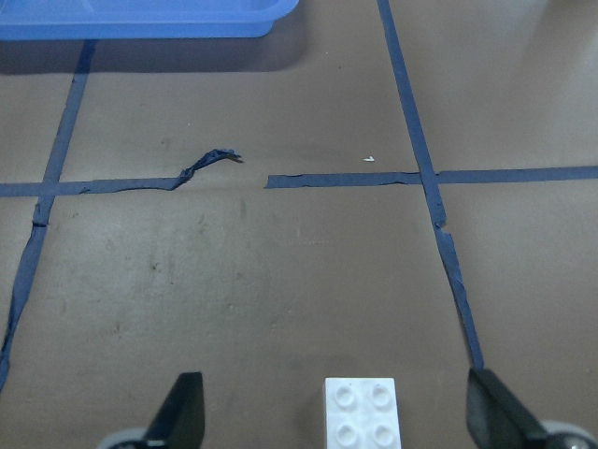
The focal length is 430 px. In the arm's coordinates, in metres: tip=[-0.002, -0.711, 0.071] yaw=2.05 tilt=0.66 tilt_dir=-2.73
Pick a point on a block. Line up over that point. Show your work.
Block: at (362, 411)
Where the gripper would land: (326, 400)
Gap right in the picture ≈ 0.016 m
Gap up in the picture ≈ -0.004 m
Picture right, in the arm's axes = (cos(yaw), sin(yaw)) = (cos(2.05), sin(2.05)) = (-0.461, 0.887)
Picture up, in the arm's axes = (-sin(yaw), cos(yaw)) = (-0.887, -0.461)
Move = gap right × picture right + gap up × picture up = 0.016 × (-0.461, 0.887) + (-0.004) × (-0.887, -0.461) = (-0.004, 0.016) m
Target = tip + move = (-0.002, -0.711) + (-0.004, 0.016) = (-0.006, -0.695) m
Length of the move = √((-0.004)² + 0.016²) = 0.016 m
Already lined up (within 0.02 m)? 0.016 < 0.02, so yes
